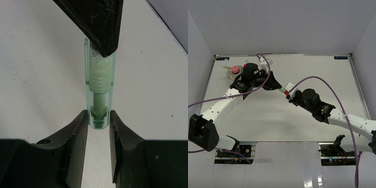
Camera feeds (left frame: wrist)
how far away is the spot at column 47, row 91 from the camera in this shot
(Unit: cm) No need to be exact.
The camera is 33 centimeters from the spot at column 47, row 91.

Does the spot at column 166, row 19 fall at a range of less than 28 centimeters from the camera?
No.

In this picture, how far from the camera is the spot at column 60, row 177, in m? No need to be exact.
That's 0.06 meters.

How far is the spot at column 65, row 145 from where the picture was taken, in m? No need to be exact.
Roughly 0.07 meters from the viewpoint.

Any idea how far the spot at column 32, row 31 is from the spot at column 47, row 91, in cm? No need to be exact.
Just about 15 centimeters.

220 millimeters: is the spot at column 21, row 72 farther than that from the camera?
Yes.

